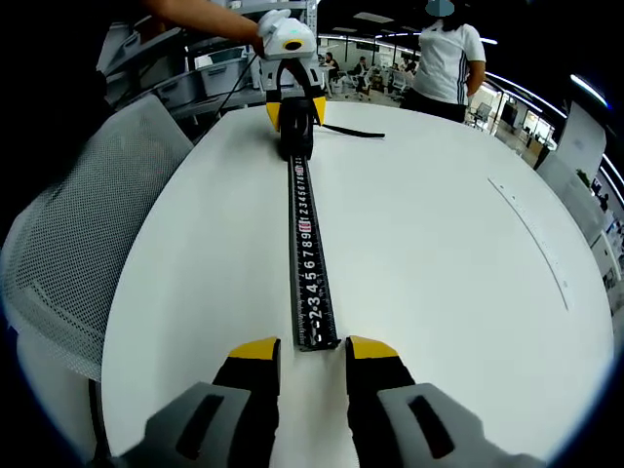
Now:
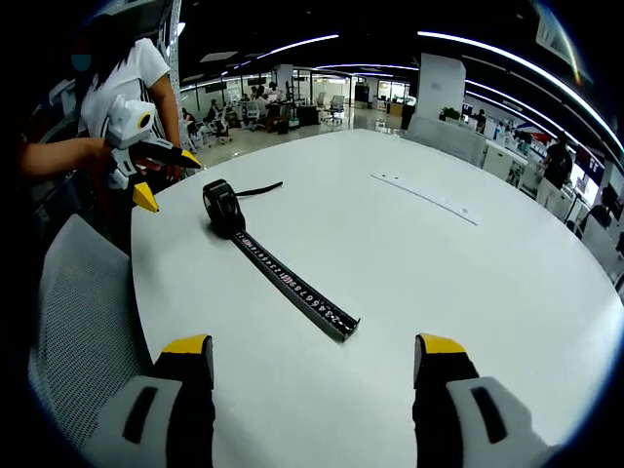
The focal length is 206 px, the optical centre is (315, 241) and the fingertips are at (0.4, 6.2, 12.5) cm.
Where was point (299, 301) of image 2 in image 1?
[294, 262]
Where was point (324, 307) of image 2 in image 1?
[315, 288]
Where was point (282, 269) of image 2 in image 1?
[310, 213]
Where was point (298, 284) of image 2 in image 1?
[312, 240]
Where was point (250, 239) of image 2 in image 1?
[305, 168]
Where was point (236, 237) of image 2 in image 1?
[292, 160]
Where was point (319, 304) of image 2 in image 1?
[313, 280]
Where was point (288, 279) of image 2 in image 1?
[306, 227]
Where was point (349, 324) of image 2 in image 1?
[324, 335]
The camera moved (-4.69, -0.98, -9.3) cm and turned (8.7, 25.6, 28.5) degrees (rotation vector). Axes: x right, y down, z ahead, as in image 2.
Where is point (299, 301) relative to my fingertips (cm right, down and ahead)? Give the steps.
Match in image 1: (294, 262)
Lens distortion: small
With the camera's turn undone = (294, 262) rotated by (-8.7, -25.6, -28.5) degrees = (216, 334)
Parallax in x = 216 - 299 = -83 px
Pixels from centre = 216 - 315 = -99 px
Depth = (focal length * move right - pixels from centre * move ahead) / parallax = (206 * (-4.69) - (-99) * (-9.3)) / (-83) = (-966.14 - 920.7) / (-83) = -1886.84 / (-83) = 22.7 cm
Right of the camera: about -1.8 cm
Down from the camera: about 6.9 cm
From the fingertips = (right, down, depth) - fingertips = (-1.8, 6.9, 22.7) - (0.4, 6.2, 12.5) = (-2.2, 0.7, 10.2) cm
Between the fingers? no
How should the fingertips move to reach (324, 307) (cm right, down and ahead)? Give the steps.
Match in image 1: (315, 288)
Lens distortion: small
With the camera's turn undone = (315, 288) rotated by (-8.7, -25.6, -28.5) degrees = (254, 345)
Parallax in x = 254 - 324 = -70 px
Pixels from centre = 254 - 315 = -61 px
Depth = (focal length * move right - pixels from centre * move ahead) / parallax = (206 * (-4.69) - (-61) * (-9.3)) / (-70) = (-966.14 - 567.3) / (-70) = -1533.44 / (-70) = 21.9 cm
Right of the camera: about 1.0 cm
Down from the camera: about 7.3 cm
From the fingertips = (right, down, depth) - fingertips = (1.0, 7.3, 21.9) - (0.4, 6.2, 12.5) = (0.6, 1.1, 9.4) cm
Between the fingers? no
